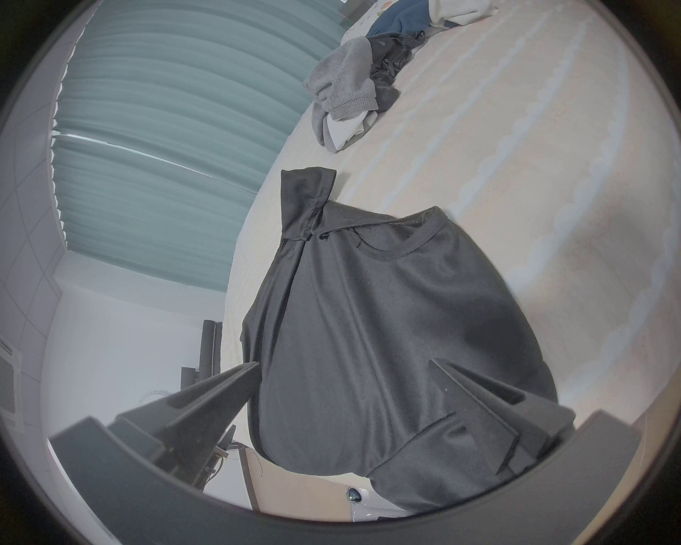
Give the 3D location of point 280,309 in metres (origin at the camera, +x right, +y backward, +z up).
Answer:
(-0.115, -0.343, -0.071)

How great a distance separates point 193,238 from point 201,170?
2.543 feet

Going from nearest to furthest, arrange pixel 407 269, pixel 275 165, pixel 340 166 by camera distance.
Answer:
1. pixel 407 269
2. pixel 340 166
3. pixel 275 165

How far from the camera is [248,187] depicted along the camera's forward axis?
144.3 cm

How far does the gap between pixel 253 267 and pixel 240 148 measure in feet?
3.93

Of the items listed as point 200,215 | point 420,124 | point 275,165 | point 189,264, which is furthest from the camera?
point 189,264

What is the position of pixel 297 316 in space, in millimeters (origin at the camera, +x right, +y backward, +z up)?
(-69, -294, -71)

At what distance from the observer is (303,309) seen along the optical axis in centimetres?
28.3

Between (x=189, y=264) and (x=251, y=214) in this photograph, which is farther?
(x=189, y=264)

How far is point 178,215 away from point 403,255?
2109 mm

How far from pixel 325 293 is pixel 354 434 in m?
0.17

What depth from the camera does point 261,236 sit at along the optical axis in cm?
65.2

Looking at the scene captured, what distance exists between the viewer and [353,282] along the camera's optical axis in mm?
208

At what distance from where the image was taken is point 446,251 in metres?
0.13

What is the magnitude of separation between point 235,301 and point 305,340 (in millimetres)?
702

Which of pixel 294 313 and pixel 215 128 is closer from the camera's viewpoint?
pixel 294 313

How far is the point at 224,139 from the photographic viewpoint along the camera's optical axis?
1.08m

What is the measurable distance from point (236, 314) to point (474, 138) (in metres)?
0.88

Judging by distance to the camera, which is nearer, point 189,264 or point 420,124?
point 420,124

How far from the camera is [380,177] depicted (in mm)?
217

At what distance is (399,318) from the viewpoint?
0.15m

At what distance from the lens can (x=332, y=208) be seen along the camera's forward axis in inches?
10.50

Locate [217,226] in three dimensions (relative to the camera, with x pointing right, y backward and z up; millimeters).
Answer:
(-1250, -1632, 467)
